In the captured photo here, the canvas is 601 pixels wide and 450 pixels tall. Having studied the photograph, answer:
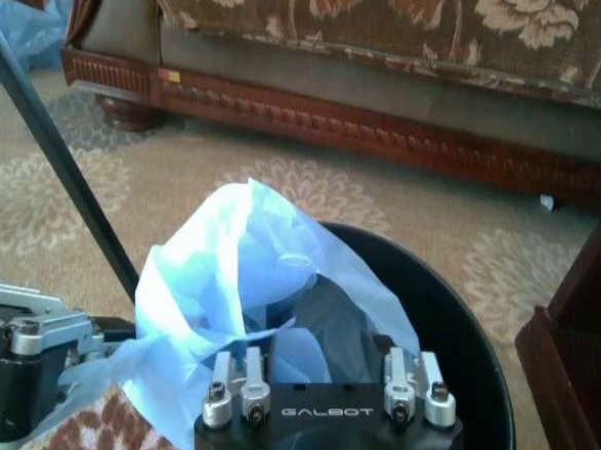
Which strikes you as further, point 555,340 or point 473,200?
point 473,200

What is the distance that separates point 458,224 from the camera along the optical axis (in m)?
0.842

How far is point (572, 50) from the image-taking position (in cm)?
62.7

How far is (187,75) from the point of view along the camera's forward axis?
0.831 meters

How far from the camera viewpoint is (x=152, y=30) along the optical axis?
2.626ft

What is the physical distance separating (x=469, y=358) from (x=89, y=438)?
1.474 ft

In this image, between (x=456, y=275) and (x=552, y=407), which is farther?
(x=456, y=275)

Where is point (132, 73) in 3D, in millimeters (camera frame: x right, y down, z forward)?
(-423, -287, 840)

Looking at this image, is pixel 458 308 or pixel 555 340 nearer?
pixel 458 308

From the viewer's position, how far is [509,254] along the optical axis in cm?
78.6

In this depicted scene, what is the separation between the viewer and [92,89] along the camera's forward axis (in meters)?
0.858

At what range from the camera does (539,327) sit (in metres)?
0.559

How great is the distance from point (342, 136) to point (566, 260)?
0.585 meters

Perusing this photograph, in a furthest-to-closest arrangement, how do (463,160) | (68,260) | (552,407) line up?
(463,160), (68,260), (552,407)

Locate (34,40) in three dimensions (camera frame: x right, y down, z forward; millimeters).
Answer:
(-873, -454, 1091)

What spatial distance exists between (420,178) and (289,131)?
1.305 ft

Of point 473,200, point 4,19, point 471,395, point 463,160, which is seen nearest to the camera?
point 471,395

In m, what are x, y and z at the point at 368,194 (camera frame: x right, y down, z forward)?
(0.179, -0.060, 0.884)

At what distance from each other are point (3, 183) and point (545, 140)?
122.5 centimetres

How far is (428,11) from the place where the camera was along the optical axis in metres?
0.638

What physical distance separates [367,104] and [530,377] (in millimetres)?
534

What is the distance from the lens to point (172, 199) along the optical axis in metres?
0.764

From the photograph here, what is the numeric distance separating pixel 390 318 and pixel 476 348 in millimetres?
76
